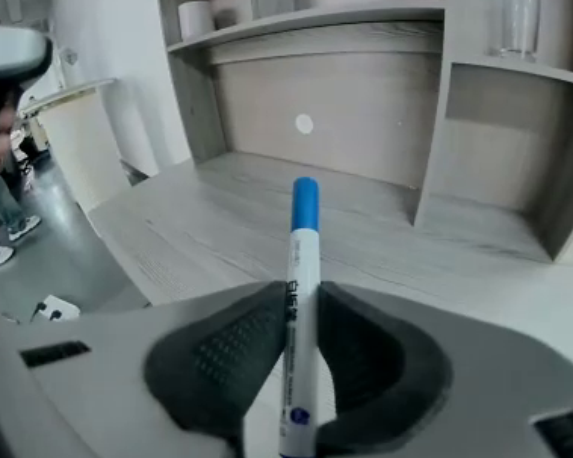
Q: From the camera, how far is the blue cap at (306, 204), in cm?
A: 13.0cm
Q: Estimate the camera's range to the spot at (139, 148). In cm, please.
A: 128.8cm
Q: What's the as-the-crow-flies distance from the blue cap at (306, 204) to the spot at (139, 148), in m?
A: 1.584m
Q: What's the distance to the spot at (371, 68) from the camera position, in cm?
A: 33.3cm
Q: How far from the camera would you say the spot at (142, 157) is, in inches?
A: 52.4in
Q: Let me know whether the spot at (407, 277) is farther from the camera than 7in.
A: yes
